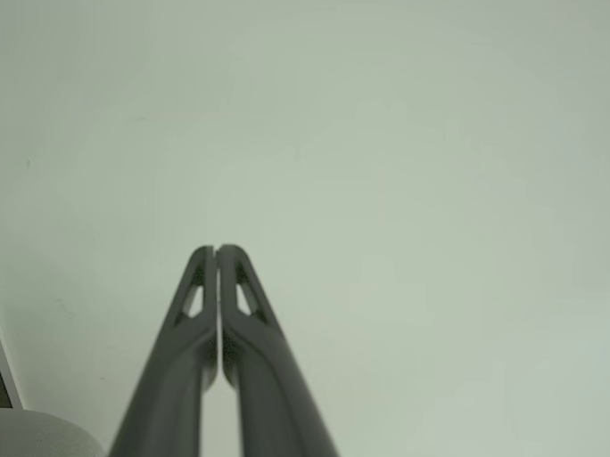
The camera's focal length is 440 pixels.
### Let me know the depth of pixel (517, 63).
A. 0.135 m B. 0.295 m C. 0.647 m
C. 0.647 m

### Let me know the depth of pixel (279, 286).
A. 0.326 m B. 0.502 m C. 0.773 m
C. 0.773 m

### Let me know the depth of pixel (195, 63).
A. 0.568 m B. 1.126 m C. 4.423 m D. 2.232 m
A. 0.568 m

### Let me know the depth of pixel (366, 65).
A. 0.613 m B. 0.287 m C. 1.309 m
A. 0.613 m

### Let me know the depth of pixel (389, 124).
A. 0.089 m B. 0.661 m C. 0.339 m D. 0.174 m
B. 0.661 m

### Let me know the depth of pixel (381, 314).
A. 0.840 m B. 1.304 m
A. 0.840 m

